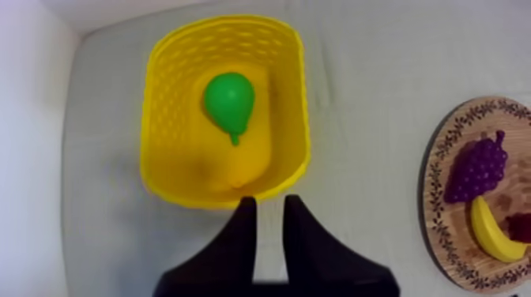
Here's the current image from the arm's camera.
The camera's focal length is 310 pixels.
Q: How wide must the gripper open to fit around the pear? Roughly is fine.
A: 3 inches
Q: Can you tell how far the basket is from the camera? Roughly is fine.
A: 15 inches
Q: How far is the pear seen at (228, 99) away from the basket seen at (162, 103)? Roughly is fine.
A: 3 inches
